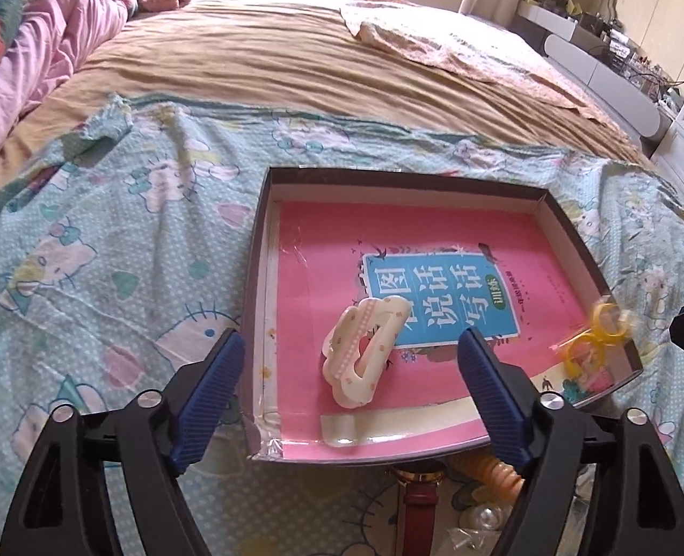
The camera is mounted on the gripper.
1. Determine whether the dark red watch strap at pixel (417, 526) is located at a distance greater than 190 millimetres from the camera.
Nope.
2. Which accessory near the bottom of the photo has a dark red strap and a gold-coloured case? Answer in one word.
Watch
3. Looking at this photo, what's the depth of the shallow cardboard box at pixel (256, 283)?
215 millimetres.
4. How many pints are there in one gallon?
There are eight pints in one gallon.
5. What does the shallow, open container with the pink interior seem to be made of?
It seems to be made of cardboard.
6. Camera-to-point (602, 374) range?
221 millimetres.
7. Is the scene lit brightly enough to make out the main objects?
Yes, the scene is bright enough to see the main objects clearly.
